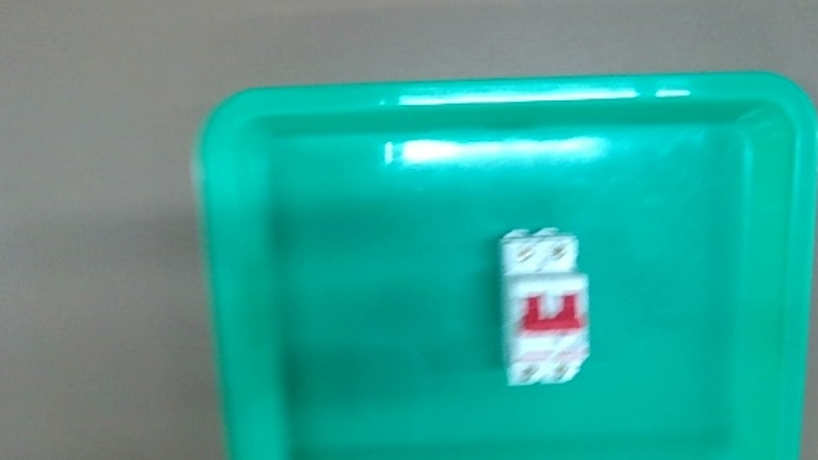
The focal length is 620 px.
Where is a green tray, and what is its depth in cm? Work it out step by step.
Position in the image: (237, 327)
Opposite edges: (213, 320), (809, 299)
Apparent span = √((809 - 213)² + (320 - 299)²) = 596 px
True span ≈ 33.7 cm
Depth = focal length · true span / apparent span = 620 · 33.7 / 596 = 35.1 cm
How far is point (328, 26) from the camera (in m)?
0.341
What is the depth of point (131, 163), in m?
0.352
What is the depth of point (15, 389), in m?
0.374
